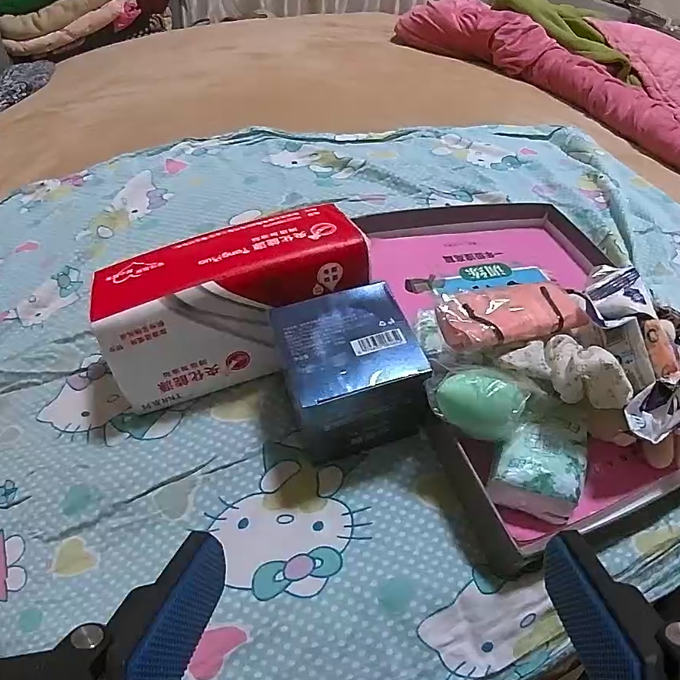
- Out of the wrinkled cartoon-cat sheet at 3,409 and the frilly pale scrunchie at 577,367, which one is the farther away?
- the wrinkled cartoon-cat sheet
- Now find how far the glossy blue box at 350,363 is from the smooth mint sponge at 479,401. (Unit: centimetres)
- about 7.1 cm
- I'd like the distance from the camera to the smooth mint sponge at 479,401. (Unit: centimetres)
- about 25.2 cm
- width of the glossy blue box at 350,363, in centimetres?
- about 7.6 cm
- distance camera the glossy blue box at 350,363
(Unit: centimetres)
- about 25.3 cm
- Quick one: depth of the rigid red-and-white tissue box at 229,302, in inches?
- about 10.4 in
